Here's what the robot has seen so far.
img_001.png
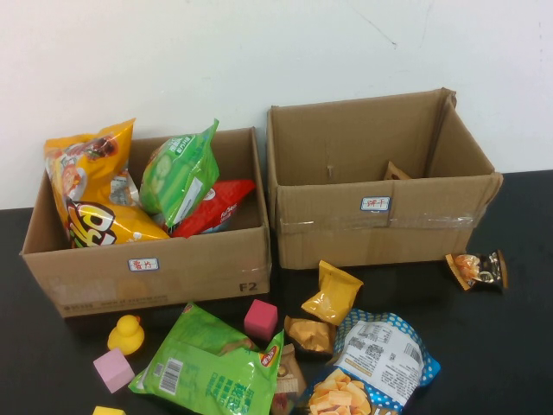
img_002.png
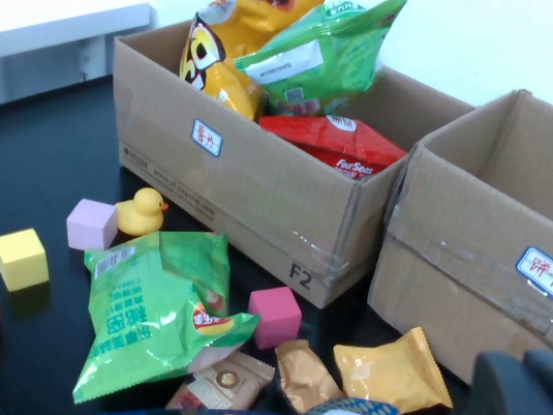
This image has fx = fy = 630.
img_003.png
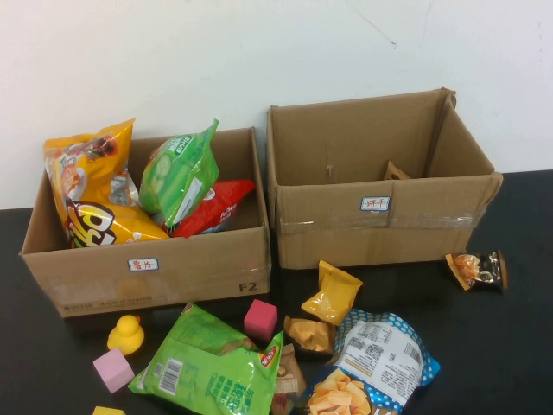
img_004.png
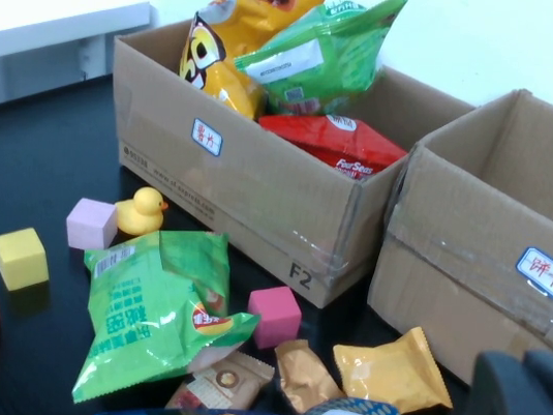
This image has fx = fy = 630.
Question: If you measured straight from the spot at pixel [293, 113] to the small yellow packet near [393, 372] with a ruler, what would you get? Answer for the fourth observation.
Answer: 239 mm

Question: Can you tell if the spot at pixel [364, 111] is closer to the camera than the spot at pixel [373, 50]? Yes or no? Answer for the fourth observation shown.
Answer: no

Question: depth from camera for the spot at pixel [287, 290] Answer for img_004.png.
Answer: 559 mm

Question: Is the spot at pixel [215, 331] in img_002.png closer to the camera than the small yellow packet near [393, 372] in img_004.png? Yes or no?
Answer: yes

